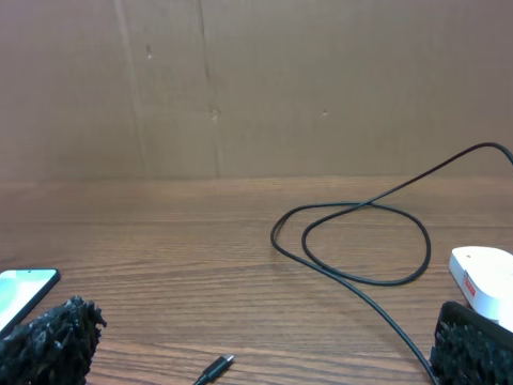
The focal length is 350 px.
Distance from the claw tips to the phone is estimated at 397 mm.
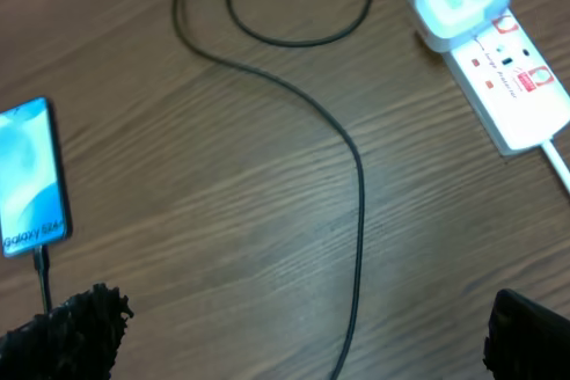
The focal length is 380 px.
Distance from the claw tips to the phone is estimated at 415 mm.
